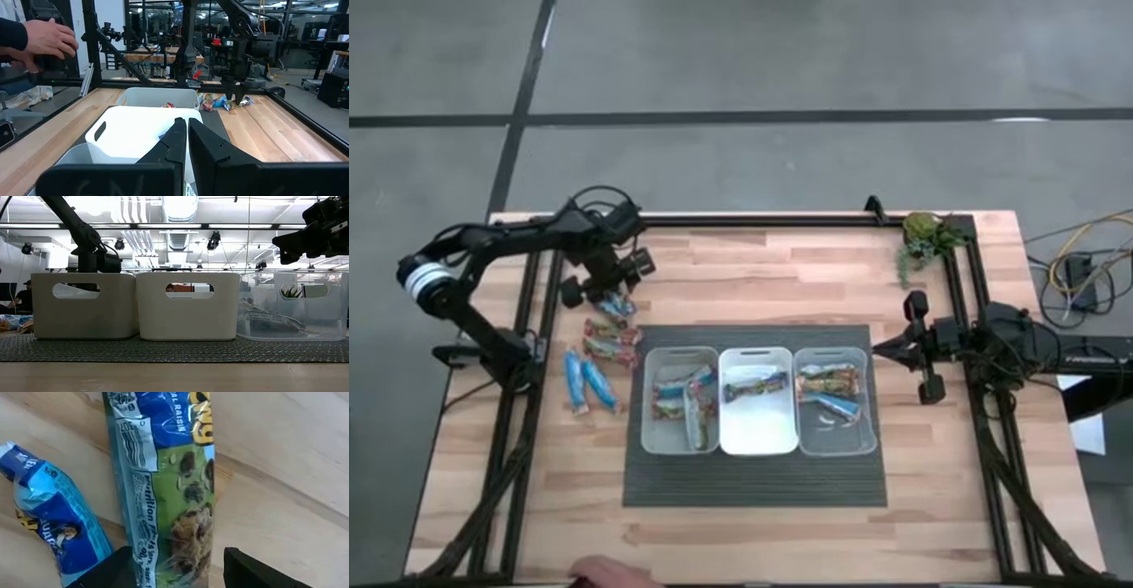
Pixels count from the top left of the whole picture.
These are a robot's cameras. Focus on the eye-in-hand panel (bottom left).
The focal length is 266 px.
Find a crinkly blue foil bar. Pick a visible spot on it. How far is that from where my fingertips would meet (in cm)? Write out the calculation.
Where the fingertips would meet: at (179, 558), depth: about 11.0 cm
Crinkly blue foil bar: at (168, 502), depth: about 9.1 cm
Forward = object depth - fingertip depth = 9.1 - 11.0 = -1.9 cm
Right of the fingertips: about -0.5 cm
Down from the fingertips: about -2.3 cm
Straight-line distance = sqrt(forward^2 + right^2 + down^2) = sqrt((-1.9)^2 + (-0.5)^2 + (-2.3)^2) = 3.0 cm
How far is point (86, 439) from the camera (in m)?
0.105
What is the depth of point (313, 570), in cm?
13.2
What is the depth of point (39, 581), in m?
0.129
